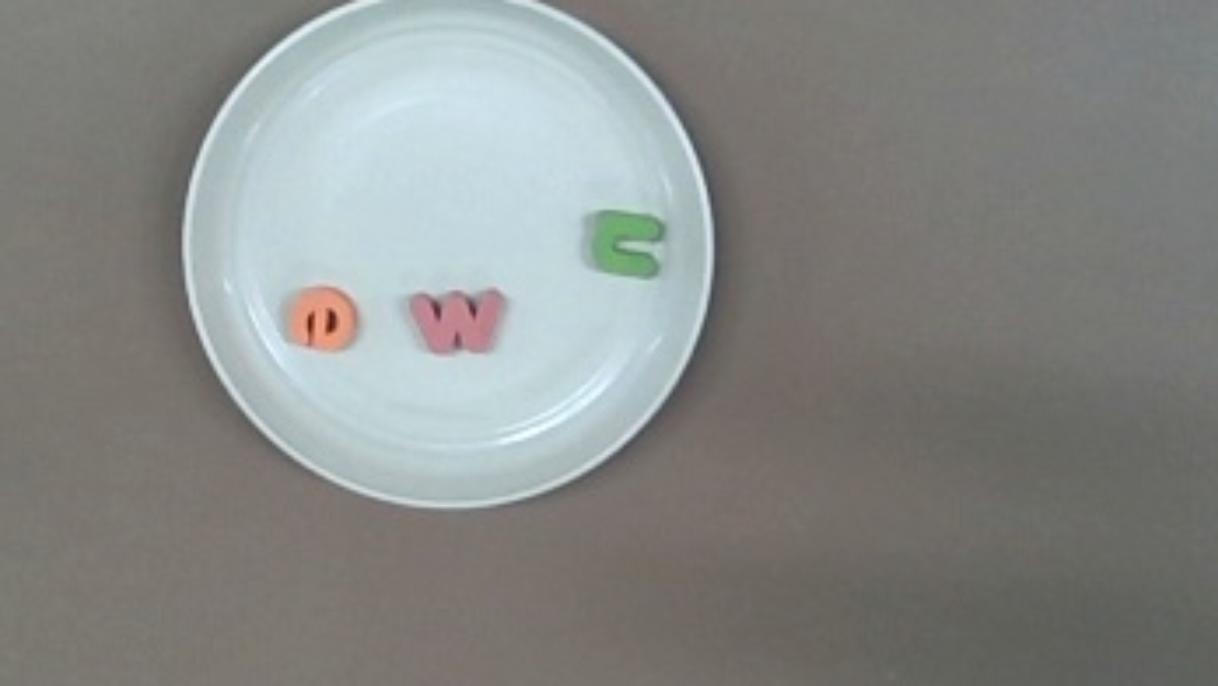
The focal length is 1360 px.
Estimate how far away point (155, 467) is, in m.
0.558
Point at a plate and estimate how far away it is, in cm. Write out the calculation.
Pixel: (449, 243)
Edges: (183, 246), (712, 246)
Span in pixels = 712 - 183 = 529 px
Real span ≈ 19.9 cm
Distance from the camera = focal length × real span / span in pixels = 1360 × 19.9 / 529 = 51.2 cm
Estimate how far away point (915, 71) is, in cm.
50.6
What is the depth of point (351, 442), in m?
0.539
